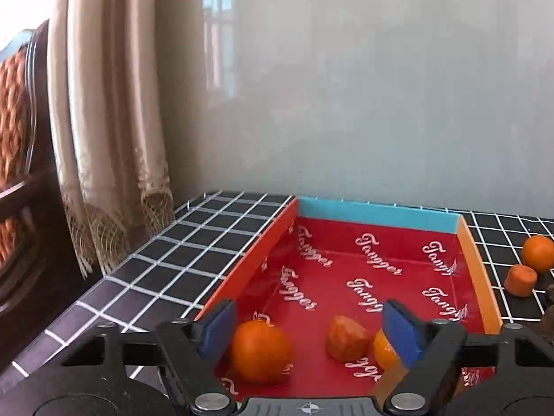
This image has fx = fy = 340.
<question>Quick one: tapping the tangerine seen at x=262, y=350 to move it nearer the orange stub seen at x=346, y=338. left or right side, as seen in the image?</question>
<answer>Left.</answer>
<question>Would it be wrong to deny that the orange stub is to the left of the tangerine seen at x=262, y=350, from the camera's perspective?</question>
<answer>No.</answer>
